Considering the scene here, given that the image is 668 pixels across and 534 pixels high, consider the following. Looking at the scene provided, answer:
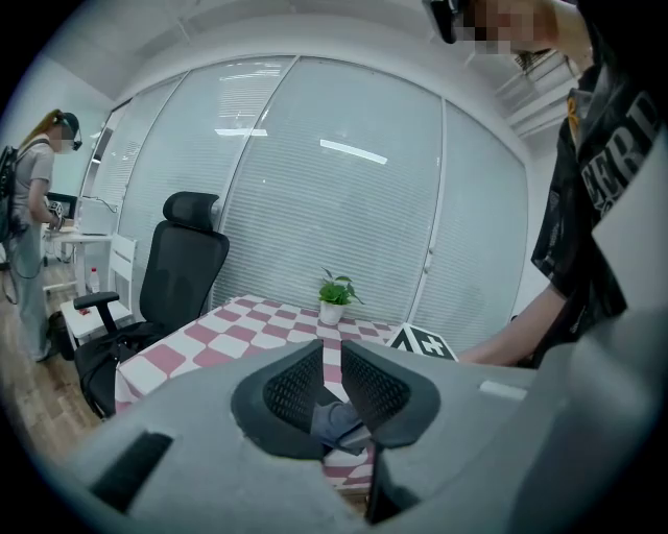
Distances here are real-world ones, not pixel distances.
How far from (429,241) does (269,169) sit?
922 mm

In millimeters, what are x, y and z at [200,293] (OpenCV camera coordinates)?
(-564, 121, 544)

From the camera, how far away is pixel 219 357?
28.2 cm

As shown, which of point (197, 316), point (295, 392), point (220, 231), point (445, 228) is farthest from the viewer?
point (445, 228)

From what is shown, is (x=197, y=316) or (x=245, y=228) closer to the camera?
(x=197, y=316)

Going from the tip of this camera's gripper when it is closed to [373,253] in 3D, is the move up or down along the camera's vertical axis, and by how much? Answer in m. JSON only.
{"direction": "up", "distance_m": 0.108}

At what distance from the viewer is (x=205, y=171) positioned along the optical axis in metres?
0.659

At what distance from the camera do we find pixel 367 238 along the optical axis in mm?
760

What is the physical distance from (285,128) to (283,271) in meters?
0.784

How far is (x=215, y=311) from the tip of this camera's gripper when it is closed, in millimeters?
558

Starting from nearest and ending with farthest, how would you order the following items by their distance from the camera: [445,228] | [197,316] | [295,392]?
[295,392] < [197,316] < [445,228]

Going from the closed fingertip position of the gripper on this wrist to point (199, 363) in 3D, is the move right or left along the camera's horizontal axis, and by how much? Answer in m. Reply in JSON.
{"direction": "left", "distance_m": 0.291}

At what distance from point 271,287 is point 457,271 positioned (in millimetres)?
1048

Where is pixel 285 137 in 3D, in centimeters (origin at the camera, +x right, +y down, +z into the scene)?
(-26.4, -68.8, 69.0)

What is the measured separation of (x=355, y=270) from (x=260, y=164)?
0.742m

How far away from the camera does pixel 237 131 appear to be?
0.652 meters

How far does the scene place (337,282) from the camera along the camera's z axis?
2.257ft

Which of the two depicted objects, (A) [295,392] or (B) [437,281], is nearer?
(A) [295,392]

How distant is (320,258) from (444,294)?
2.416 feet

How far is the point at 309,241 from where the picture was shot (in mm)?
743

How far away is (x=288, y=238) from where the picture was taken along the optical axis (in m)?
0.736

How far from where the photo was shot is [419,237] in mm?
776

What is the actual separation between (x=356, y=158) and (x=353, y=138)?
0.425ft

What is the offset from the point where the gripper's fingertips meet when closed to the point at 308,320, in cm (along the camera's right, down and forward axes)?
(-11.6, 17.6, 51.2)

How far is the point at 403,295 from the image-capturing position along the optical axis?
79.5 centimetres

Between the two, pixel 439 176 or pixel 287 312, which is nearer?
pixel 287 312

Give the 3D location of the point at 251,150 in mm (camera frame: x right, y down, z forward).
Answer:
(-452, -619, 683)
